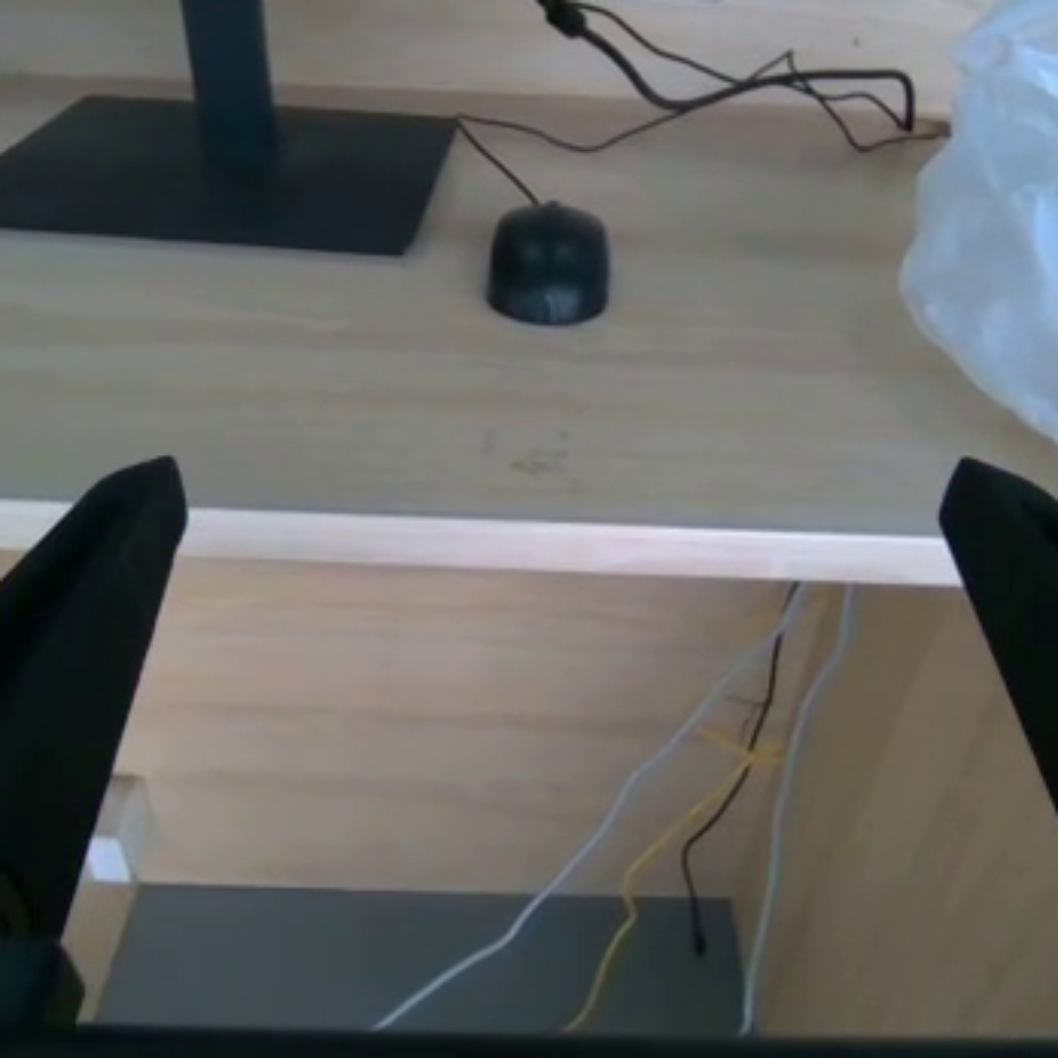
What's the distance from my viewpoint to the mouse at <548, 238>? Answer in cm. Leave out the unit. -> 42.8
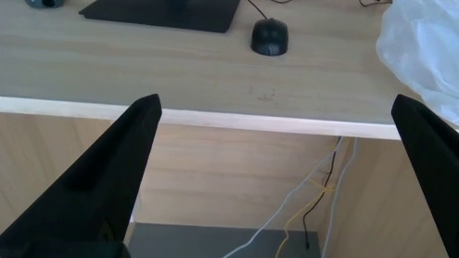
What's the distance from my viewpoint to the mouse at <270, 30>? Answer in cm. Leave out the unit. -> 42.7
